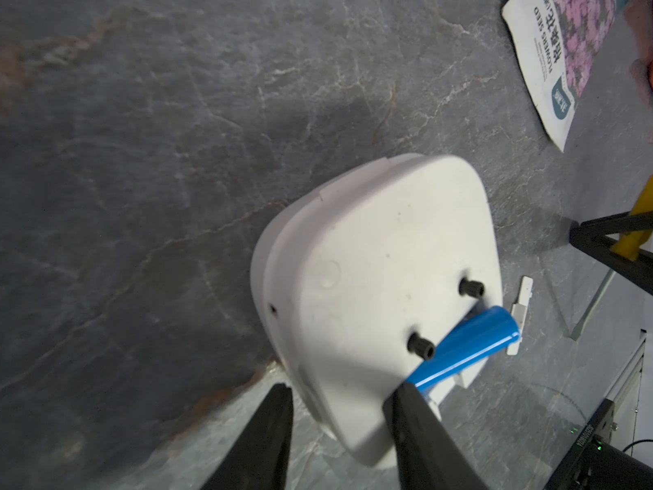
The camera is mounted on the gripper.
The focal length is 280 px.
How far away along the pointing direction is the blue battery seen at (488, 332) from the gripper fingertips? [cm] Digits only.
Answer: 1.3
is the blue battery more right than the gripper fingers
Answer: Yes.
